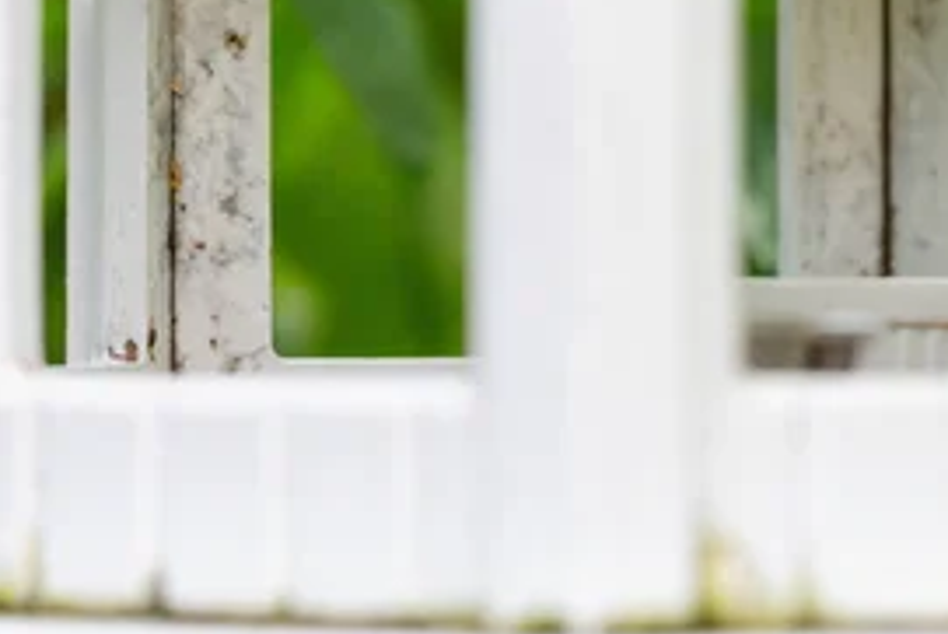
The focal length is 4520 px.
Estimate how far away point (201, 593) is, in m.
0.923
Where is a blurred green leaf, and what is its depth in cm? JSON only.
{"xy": [358, 29], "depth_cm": 130.3}
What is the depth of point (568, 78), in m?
0.893
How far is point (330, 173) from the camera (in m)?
1.506
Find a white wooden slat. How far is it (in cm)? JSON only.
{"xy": [890, 502], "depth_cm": 90.0}
